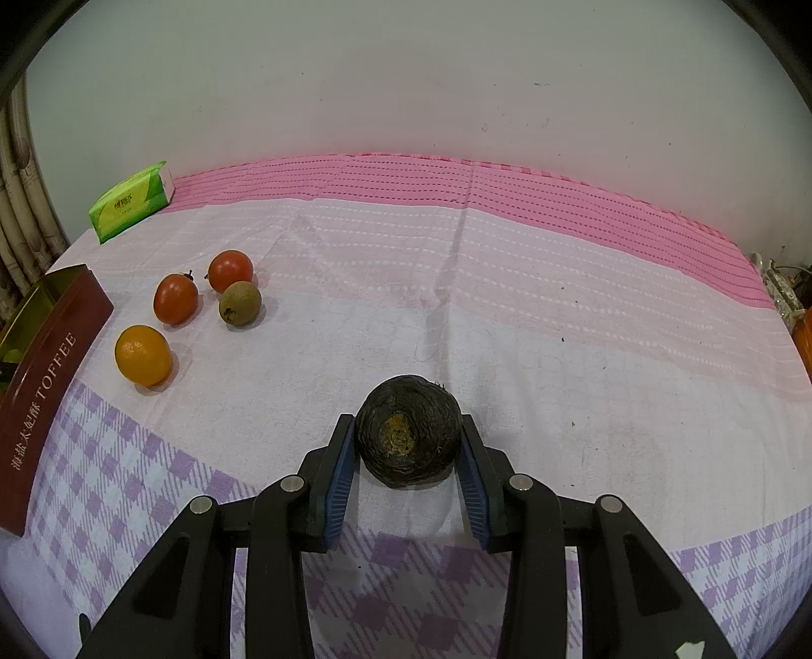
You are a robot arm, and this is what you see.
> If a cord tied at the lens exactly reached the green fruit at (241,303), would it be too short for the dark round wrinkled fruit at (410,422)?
no
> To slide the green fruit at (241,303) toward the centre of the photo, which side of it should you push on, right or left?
left
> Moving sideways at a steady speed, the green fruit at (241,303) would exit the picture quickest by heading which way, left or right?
left
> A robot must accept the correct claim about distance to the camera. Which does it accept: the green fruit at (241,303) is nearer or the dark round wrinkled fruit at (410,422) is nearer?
the dark round wrinkled fruit is nearer
